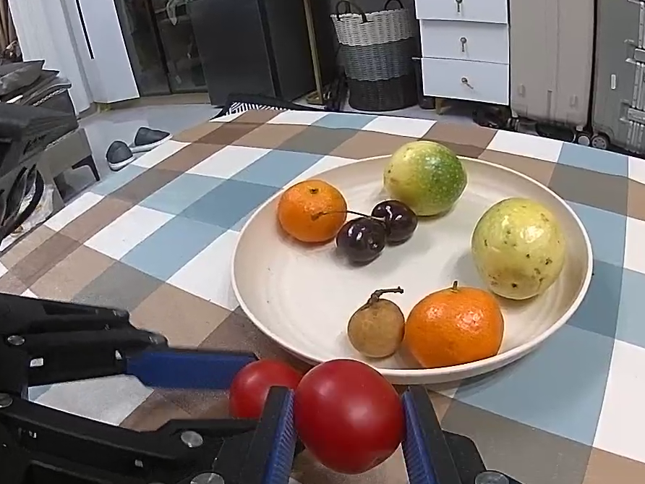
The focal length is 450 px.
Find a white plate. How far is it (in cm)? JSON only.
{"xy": [298, 292], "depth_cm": 24.7}
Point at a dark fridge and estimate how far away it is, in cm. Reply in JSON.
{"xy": [251, 48], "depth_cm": 179.4}
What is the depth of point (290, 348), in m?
0.180
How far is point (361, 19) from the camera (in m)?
1.463
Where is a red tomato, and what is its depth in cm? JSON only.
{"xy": [347, 413], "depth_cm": 10.8}
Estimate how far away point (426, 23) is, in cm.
137.8
